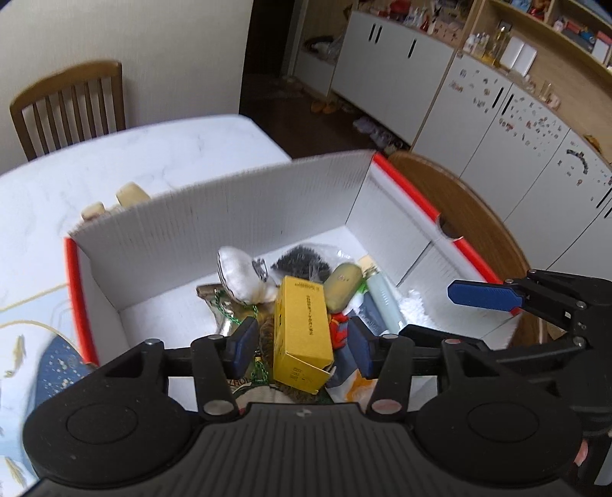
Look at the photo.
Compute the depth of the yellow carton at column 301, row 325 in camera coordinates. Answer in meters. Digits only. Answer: 0.176
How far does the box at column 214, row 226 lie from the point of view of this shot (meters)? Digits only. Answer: 0.229
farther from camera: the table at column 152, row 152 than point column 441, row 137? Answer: no
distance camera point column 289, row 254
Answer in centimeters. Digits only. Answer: 27.5
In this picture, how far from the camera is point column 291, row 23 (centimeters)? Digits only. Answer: 221.4
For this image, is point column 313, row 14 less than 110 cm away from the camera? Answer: no
